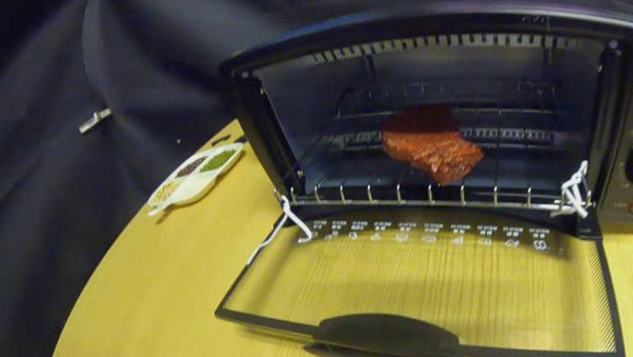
What's nearer the camera in this picture, the spot at pixel <621, 177> or the wooden table at <157, 353>?
the spot at pixel <621, 177>
What's nearer the camera in this picture, the spot at pixel <614, 209> or the spot at pixel <371, 226>?
the spot at pixel <614, 209>
What's nearer the camera in this picture, the spot at pixel <185, 277> or the spot at pixel <224, 338>?
the spot at pixel <224, 338>
